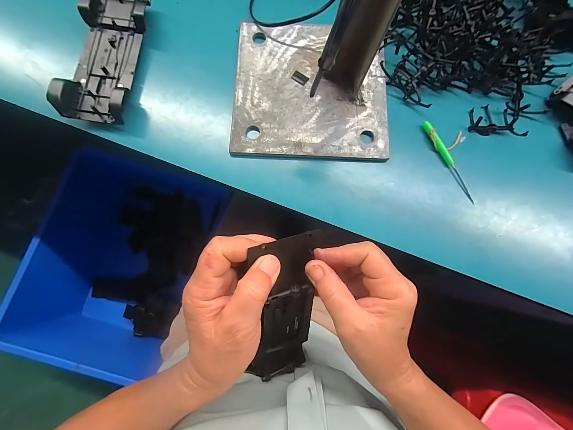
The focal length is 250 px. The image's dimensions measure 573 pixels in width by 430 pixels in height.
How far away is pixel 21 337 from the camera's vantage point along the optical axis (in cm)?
67.8

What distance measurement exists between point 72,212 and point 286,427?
3.045ft

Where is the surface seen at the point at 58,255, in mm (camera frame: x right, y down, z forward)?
(-714, 128, 782)

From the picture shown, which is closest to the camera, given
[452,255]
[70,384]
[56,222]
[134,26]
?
[452,255]

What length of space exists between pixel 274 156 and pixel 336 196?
0.090 meters

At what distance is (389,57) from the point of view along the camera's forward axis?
0.335 metres

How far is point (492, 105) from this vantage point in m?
0.324

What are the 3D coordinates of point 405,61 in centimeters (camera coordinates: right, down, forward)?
(15.5, -20.0, 32.5)

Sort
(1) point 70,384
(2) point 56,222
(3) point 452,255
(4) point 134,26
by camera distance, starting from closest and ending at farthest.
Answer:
(3) point 452,255
(4) point 134,26
(2) point 56,222
(1) point 70,384

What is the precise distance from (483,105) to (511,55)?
59mm

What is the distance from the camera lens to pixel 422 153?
31.2cm

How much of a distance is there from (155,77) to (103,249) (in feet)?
2.723

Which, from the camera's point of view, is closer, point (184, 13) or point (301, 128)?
point (301, 128)

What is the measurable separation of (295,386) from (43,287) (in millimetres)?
914

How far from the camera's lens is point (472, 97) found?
0.330 metres

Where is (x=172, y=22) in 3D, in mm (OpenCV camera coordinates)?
(-158, -266, 345)

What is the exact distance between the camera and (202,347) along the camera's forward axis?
18.3 cm

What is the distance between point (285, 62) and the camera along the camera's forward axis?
1.082 feet

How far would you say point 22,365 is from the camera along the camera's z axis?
34.97 inches

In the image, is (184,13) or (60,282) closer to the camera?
(184,13)

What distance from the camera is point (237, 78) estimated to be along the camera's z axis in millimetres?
324

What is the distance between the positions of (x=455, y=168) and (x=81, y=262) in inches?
43.06
